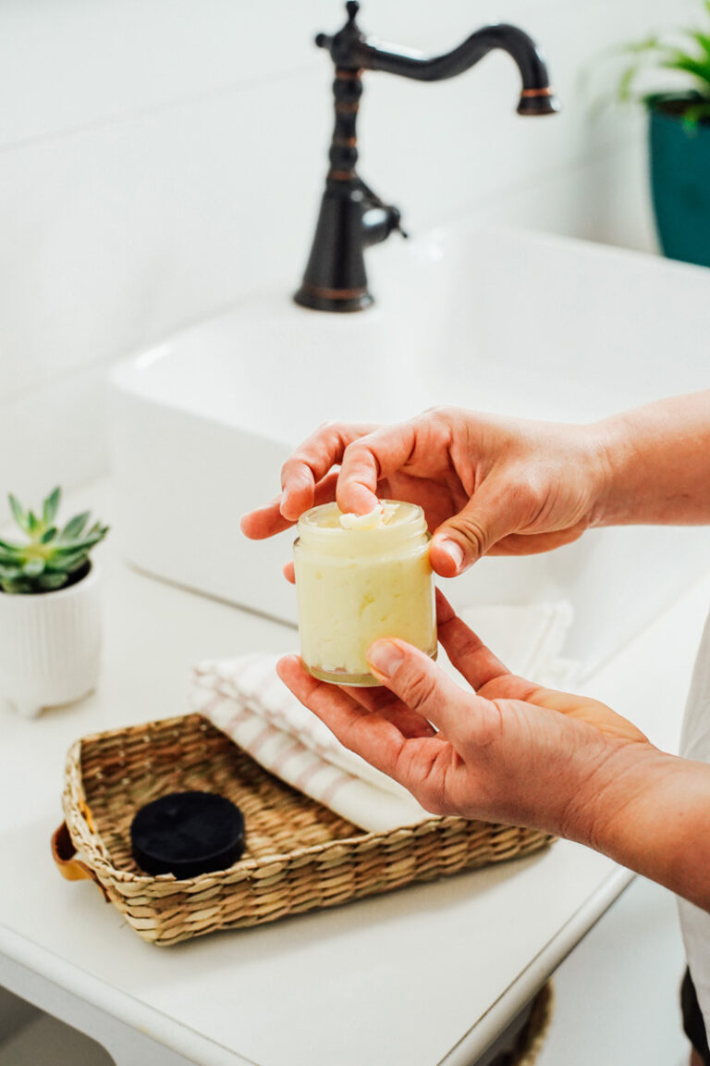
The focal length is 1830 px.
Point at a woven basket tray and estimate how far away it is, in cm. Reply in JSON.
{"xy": [275, 834], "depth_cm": 104.0}
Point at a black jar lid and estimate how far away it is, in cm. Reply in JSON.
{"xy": [188, 834], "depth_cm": 100.4}
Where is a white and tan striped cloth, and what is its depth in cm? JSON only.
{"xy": [317, 748], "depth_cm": 105.3}
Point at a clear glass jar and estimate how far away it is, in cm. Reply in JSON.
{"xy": [362, 588], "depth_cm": 90.6}
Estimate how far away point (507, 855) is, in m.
1.028
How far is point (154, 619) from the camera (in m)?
1.242
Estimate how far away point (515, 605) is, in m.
1.132
